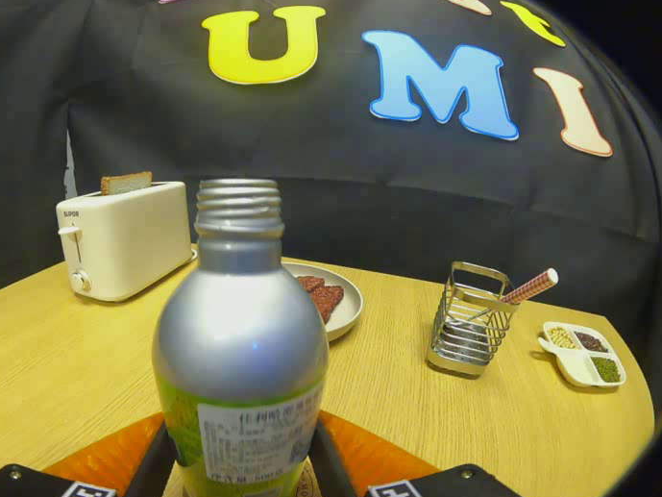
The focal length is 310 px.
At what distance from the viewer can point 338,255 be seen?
0.715 metres

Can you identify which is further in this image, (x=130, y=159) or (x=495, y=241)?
(x=130, y=159)

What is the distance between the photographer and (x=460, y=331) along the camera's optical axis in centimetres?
32.3

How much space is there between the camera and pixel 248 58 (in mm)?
641

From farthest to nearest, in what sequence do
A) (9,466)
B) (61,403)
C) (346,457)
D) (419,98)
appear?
(419,98), (61,403), (346,457), (9,466)

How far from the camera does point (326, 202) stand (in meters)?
0.695

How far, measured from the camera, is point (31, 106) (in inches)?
22.27

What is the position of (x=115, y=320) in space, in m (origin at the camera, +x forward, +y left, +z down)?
(0.314, 0.264, 0.098)

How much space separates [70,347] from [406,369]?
37.1 cm

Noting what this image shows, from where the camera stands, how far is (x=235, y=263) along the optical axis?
82mm

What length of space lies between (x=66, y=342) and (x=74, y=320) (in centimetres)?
5.9

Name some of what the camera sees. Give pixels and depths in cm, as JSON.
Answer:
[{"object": "pale wooden tabletop", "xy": [26, 368], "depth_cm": 18.8}, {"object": "smooth metal bottle", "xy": [238, 358], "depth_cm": 7.2}]

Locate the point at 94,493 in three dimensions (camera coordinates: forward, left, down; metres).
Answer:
(0.039, 0.057, 0.074)

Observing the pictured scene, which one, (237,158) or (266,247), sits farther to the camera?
(237,158)

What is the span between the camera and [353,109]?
0.633 m

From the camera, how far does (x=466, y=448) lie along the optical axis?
0.619ft

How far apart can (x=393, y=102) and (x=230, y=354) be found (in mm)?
690

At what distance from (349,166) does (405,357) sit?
1.585 feet
